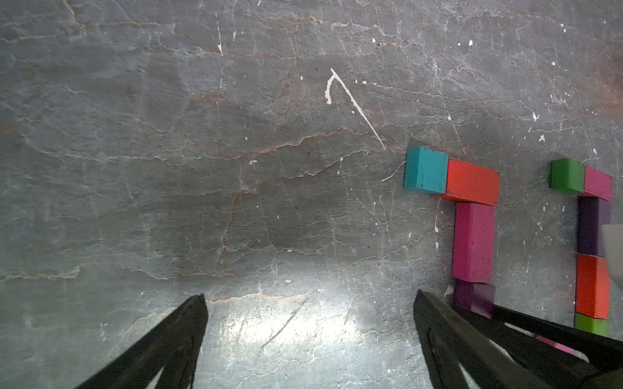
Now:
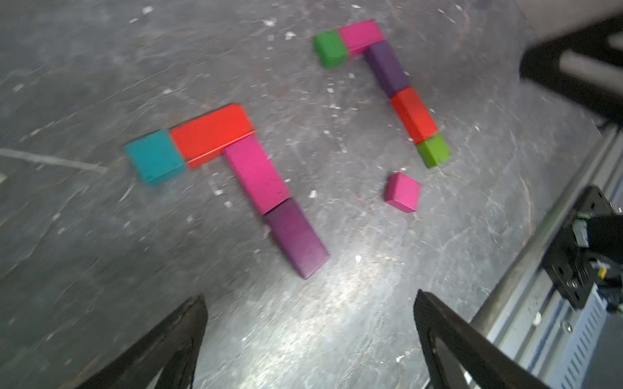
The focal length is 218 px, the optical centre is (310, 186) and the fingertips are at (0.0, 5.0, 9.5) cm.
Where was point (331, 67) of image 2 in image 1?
[554, 189]
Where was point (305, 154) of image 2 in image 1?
[501, 249]
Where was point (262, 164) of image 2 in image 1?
[487, 239]
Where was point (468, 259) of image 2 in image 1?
out of view
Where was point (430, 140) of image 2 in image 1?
[598, 321]
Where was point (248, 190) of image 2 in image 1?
[461, 249]
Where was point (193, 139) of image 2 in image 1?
[458, 177]
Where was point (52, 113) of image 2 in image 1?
[380, 76]
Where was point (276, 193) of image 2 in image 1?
[484, 272]
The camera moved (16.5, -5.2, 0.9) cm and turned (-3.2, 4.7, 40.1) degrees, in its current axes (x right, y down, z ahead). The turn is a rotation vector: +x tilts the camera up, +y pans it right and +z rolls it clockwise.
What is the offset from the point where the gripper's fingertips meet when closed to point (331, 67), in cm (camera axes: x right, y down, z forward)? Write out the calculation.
Same point in image 1: (554, 189)
Lens distortion: small
Corrected for the turn = (554, 189) rotated by (3.2, -4.7, -40.1) degrees = (468, 35)
Shift in x = 468 - 331 = 137 px
Pixels from centre = 468 - 310 = 158 px
Depth = (focal length * move right - pixels from centre * move ahead) / shift = (218 * 16.5 - 158 * 0.9) / 137 = (3597 - 142.2) / 137 = 3454.8 / 137 = 25.2 cm
Right of the camera: about 2.4 cm
Down from the camera: about -12.8 cm
Offset = (right, down, depth) - fingertips = (2.4, -12.8, 25.2) - (0.0, 5.0, 9.5) = (2.4, -17.8, 15.7) cm
Is that point where the fingertips would close? no
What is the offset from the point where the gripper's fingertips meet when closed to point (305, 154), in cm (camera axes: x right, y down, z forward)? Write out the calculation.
Same point in image 1: (501, 249)
Lens distortion: small
Corrected for the turn = (501, 249) rotated by (3.2, -4.7, -40.1) degrees = (465, 111)
Shift in x = 465 - 305 = 160 px
Pixels from centre = 465 - 310 = 155 px
Depth = (focal length * move right - pixels from centre * move ahead) / shift = (218 * 16.5 - 155 * 0.9) / 160 = (3597 - 139.5) / 160 = 3457.5 / 160 = 21.6 cm
Right of the camera: about -0.5 cm
Down from the camera: about -2.9 cm
Offset = (right, down, depth) - fingertips = (-0.5, -2.9, 21.6) - (0.0, 5.0, 9.5) = (-0.5, -7.9, 12.1) cm
Is that point where the fingertips would close? no
